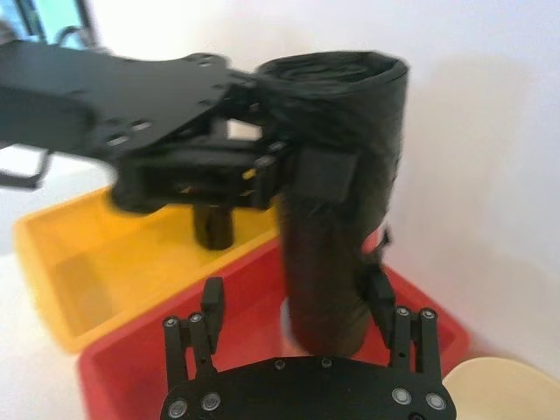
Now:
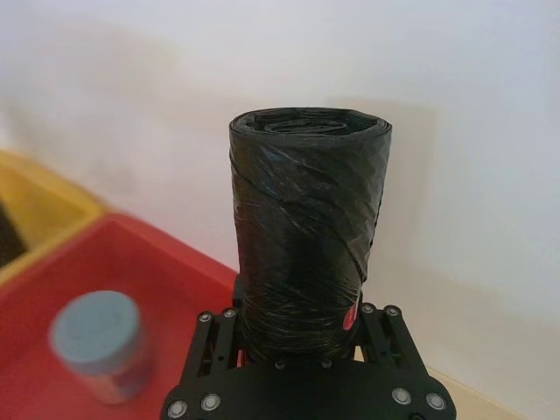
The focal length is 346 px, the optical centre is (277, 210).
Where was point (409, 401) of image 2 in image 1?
on the gripper
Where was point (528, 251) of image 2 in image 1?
out of view
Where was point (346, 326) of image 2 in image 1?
on the gripper
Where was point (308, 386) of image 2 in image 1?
on the gripper
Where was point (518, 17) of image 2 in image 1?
out of view
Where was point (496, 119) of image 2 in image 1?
out of view
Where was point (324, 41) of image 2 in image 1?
out of view
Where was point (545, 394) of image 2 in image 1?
out of view
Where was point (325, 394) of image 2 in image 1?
on the gripper
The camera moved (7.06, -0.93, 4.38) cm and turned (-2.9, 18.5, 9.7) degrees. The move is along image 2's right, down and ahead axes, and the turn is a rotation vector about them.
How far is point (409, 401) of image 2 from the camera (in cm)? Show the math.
In image 1: it moves with the camera, so can't triangulate
Depth ≈ 9.6 cm
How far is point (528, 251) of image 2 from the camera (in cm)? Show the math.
In image 1: out of view, so can't triangulate
Depth ≈ 14.8 cm
